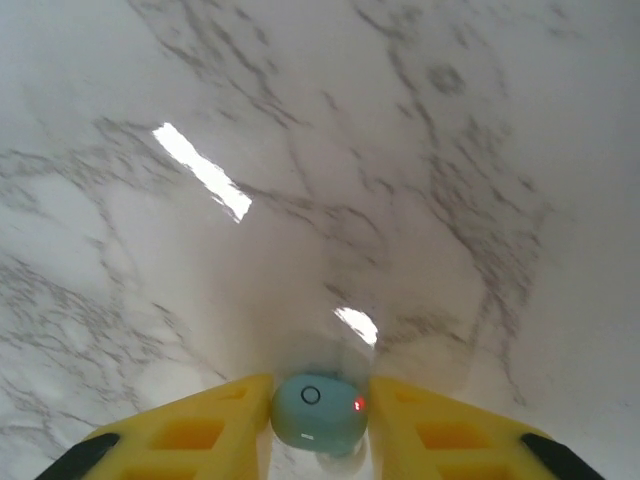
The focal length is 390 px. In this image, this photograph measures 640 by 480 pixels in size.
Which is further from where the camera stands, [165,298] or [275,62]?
[165,298]

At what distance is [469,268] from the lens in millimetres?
75

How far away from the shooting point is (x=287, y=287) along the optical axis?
0.083 m

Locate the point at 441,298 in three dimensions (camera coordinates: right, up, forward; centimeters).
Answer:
(2.4, -1.2, 7.9)

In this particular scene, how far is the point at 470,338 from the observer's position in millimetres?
82

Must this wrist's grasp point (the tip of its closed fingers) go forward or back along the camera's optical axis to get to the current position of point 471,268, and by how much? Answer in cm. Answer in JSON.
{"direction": "back", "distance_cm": 1.8}

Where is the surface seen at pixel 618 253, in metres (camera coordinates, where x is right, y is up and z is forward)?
(0.054, -0.002, 0.070)

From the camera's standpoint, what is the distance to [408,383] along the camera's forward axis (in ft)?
0.292

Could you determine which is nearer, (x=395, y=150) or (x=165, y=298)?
(x=395, y=150)

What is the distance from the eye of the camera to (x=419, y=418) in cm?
6.9

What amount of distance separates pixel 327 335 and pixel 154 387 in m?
0.051

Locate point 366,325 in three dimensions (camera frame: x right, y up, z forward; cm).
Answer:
(1.0, -1.8, 8.4)

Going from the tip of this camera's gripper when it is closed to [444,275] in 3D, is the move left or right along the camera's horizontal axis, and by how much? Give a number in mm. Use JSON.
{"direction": "right", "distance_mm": 23}

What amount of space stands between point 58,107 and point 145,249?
31 millimetres

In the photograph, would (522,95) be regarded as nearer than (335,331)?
Yes

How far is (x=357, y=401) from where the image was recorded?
8.5 centimetres

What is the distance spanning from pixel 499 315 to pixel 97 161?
0.282ft

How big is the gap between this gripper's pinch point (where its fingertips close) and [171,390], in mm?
41

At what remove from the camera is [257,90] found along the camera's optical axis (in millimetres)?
67

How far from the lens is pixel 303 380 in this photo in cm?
8.7

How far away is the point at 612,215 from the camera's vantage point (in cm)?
6.7

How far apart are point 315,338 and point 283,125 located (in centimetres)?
4.7

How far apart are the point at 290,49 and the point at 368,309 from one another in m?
0.052

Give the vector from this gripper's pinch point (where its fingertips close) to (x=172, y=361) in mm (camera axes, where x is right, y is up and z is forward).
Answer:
(-38, 5, 3)
